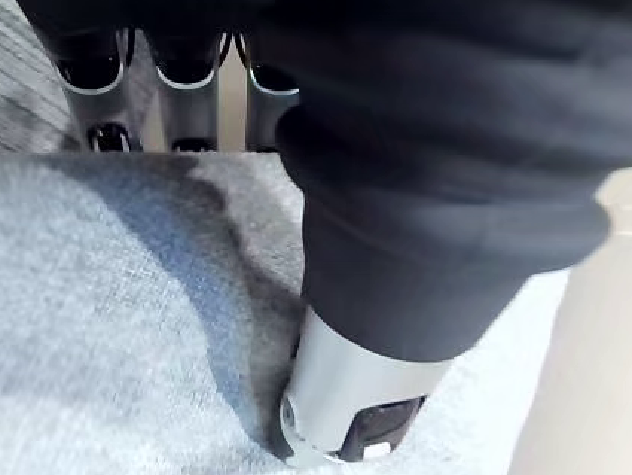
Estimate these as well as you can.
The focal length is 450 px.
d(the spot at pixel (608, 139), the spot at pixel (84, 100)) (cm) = 11.7
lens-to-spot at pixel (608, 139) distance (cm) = 6.5
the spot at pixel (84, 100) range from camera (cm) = 11.6
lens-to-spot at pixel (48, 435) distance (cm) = 9.4
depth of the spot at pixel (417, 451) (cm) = 10.0
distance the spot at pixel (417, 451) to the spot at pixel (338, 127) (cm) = 7.2
